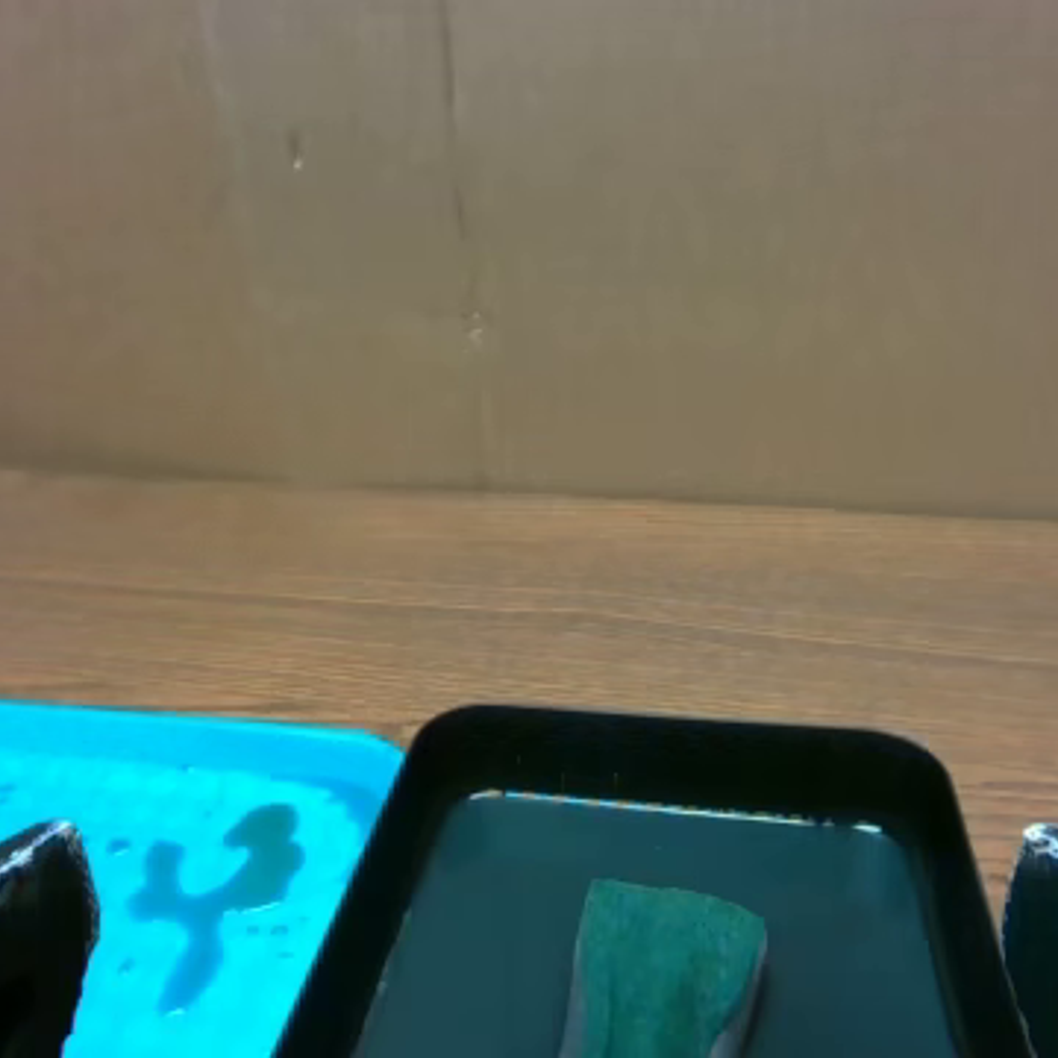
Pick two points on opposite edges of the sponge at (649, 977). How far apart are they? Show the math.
True span ≈ 5.5 cm
Opposite edges: (573, 965), (756, 994)
Span in pixels = √((756 − 573)² + (994 − 965)²) = 185 px
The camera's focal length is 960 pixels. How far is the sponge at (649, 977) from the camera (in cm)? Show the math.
Distance from the camera = focal length × true span / span in pixels = 960 × 5.5 / 185 = 28.5 cm
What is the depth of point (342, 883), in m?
0.337
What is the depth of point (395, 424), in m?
0.644
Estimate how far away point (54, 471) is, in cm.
72.4
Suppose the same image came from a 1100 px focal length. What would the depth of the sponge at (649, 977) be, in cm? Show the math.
Distance from the camera = focal length × true span / span in pixels = 1100 × 5.5 / 185 = 32.7 cm
